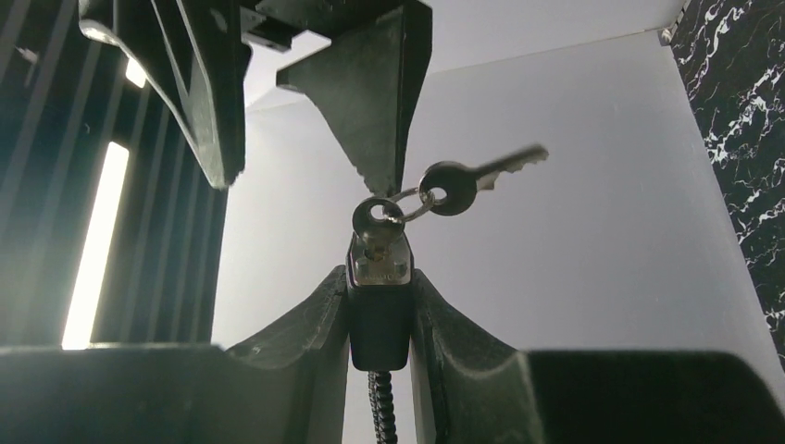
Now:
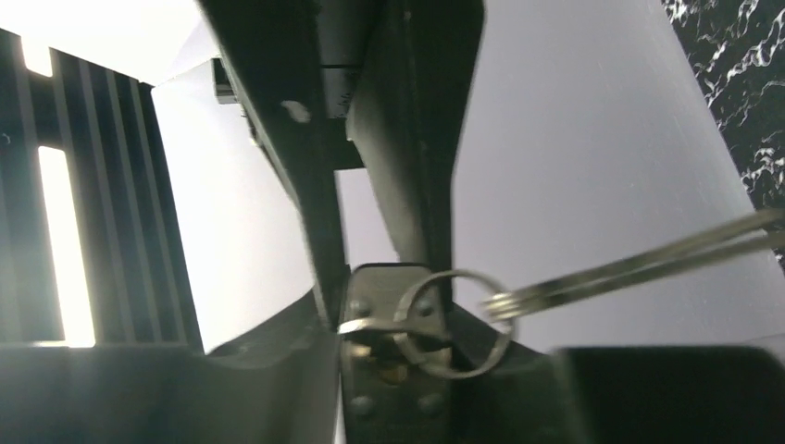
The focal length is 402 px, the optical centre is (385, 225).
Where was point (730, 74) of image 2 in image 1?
[763, 217]
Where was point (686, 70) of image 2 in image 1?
[721, 207]
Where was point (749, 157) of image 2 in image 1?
[774, 297]
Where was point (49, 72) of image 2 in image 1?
[142, 83]
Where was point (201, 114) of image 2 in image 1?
[273, 144]
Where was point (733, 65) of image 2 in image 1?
[766, 210]
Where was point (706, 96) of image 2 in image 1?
[738, 234]
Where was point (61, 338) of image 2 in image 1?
[63, 319]
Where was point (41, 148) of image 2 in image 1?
[111, 143]
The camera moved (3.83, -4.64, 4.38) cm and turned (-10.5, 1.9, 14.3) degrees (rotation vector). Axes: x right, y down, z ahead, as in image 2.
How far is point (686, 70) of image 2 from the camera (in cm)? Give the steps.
In image 1: (721, 207)
Lens distortion: small
With the camera's turn undone = (721, 207) rotated by (10.5, -1.9, -14.3) degrees = (689, 51)
Parallax in y = 51 − 70 = -19 px
Pixels from centre = 51 − 225 = -174 px
Depth = (focal length × move down − pixels from centre × move ahead) / parallax = (402 × (-4.64) − (-174) × 4.38) / (-19) = (-1865.28 − (-762.12)) / (-19) = -1103.16 / (-19) = 58.1 cm
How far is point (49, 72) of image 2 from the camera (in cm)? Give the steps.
In image 1: (142, 83)
Lens distortion: small
With the camera's turn undone = (142, 83) rotated by (10.5, -1.9, -14.3) degrees = (65, 65)
Parallax in x = 65 − 49 = 16 px
Pixels from centre = 65 − 385 = -320 px
Depth = (focal length × move right − pixels from centre × move ahead) / parallax = (402 × 3.83 − (-320) × 4.38) / 16 = (1539.66 − (-1401.6)) / 16 = 2941.26 / 16 = 183.8 cm
